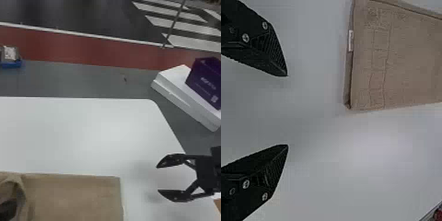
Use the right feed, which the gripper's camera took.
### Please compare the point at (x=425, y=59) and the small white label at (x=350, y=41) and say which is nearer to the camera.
the small white label at (x=350, y=41)

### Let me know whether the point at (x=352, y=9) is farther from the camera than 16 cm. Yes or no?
yes

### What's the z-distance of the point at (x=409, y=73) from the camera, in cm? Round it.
approx. 34 cm

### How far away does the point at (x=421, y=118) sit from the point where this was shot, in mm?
approx. 400 mm

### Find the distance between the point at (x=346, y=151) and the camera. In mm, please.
approx. 325 mm

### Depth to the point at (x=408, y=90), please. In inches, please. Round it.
approx. 14 in

